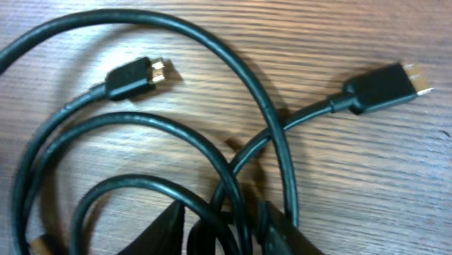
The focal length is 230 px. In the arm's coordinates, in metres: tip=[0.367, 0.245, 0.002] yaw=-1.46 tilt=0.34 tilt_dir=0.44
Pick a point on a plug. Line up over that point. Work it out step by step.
Plug: at (132, 80)
Spot straight below the gripper: (223, 211)
Offset right in the picture ≈ -0.038 m
Offset up in the picture ≈ 0.054 m
Picture right, in the arm's axes = (cos(yaw), sin(yaw)) = (cos(-1.46), sin(-1.46)) = (0.111, -0.994)
Picture up, in the arm's axes = (-sin(yaw), cos(yaw)) = (0.994, 0.111)
Move = offset right × picture right + offset up × picture up = -0.038 × (0.111, -0.994) + 0.054 × (0.994, 0.111) = (0.049, 0.044) m
Goal = tip + move = (0.367, 0.245) + (0.049, 0.044) = (0.416, 0.289) m
Distance to move = √(0.049² + 0.044²) = 0.066 m
Already lined up (within 0.02 m)? 0.066 ≥ 0.02, so no
